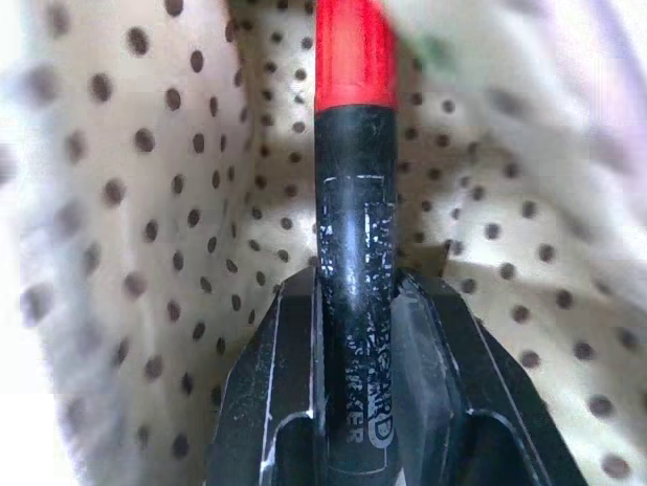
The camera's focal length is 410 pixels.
Depth estimate for the spot at (448, 316), please. (in metres) Format: JSON
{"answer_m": 0.075}

What's the z-distance of the red-capped marker at (355, 201) from the camera (metres)? Format: JSON
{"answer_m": 0.083}

Q: distance between the spot at (448, 316) and the spot at (420, 252) (metres)? Format: JSON
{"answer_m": 0.045}

Report the depth value at the spot at (187, 301). (in metres) Format: JSON
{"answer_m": 0.084}

please estimate depth for the spot at (331, 16)
(in metres) Format: JSON
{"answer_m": 0.080}

Compare the spot at (135, 88) with the spot at (420, 252): which one is closer to the camera? Format: JSON
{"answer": "spot at (135, 88)"}

is the spot at (478, 341) closer than 0.05 m to the camera
Format: JSON
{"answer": false}

What's the z-distance of the spot at (353, 145) from the camera (metres)? Format: JSON
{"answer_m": 0.082}

